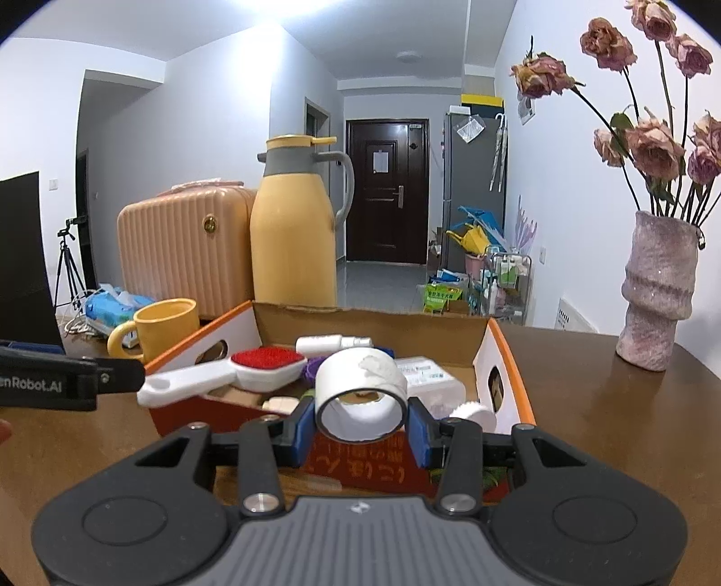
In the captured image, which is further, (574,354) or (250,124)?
(250,124)

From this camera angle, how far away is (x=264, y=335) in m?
0.47

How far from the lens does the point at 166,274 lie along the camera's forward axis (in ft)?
1.73

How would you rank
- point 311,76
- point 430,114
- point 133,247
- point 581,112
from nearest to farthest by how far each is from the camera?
point 133,247 < point 581,112 < point 311,76 < point 430,114

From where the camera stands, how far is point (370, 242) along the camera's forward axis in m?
4.61

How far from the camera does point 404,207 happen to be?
14.167 feet

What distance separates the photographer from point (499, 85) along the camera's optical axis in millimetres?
2390

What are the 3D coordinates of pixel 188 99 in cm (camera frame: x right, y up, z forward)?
(-166.9, 217.5, 236.6)

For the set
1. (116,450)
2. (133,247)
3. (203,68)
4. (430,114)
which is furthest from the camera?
(430,114)

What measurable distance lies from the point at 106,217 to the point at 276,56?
2.71 meters

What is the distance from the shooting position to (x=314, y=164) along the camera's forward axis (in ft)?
1.55

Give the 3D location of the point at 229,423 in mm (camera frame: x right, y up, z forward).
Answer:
(-101, -75, 235)

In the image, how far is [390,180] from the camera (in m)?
4.25

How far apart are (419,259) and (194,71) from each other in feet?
12.05

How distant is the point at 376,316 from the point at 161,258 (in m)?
0.41

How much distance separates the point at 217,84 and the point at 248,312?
10.098ft

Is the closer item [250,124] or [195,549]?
[195,549]

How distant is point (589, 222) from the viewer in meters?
1.02

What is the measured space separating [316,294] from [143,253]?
1.139 ft

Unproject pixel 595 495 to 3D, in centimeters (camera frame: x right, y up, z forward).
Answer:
(4.8, -3.4, 4.9)

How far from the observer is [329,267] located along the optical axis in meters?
0.52

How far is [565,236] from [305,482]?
4.950ft

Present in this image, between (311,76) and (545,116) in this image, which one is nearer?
(545,116)
